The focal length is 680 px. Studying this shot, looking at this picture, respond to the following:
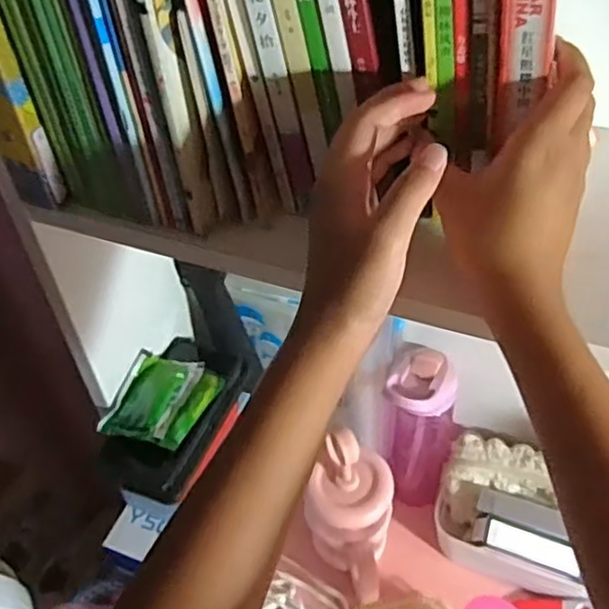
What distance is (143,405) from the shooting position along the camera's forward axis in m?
0.633

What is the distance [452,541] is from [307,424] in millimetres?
485

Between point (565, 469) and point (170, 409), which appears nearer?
point (565, 469)

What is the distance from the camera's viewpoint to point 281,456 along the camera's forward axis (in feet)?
1.096

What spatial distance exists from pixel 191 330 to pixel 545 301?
0.482 m

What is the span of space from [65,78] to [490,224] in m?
0.256

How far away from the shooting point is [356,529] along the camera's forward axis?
724 millimetres

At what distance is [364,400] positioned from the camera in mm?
736

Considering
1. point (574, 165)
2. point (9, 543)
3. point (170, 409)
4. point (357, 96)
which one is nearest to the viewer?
point (574, 165)

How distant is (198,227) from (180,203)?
2.0cm

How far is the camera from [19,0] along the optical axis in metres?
0.367

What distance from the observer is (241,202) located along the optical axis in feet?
1.409

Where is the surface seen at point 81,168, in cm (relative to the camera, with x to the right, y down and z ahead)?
(-14.7, -9.0, 44.5)

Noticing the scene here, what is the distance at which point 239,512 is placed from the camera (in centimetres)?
32.6

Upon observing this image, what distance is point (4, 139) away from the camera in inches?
16.88

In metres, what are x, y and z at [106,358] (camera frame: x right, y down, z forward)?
(-0.181, 0.049, 0.629)

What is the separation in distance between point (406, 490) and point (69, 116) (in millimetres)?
579

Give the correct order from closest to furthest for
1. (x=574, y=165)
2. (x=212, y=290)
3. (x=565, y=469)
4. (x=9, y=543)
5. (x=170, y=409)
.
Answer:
(x=565, y=469)
(x=574, y=165)
(x=170, y=409)
(x=212, y=290)
(x=9, y=543)

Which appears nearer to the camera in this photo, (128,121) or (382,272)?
(382,272)

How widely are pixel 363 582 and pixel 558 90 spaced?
0.570m

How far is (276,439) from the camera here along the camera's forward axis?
0.333 meters

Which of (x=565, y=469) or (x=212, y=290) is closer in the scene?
(x=565, y=469)

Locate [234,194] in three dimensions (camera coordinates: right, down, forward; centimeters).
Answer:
(-4.4, -6.9, 42.4)
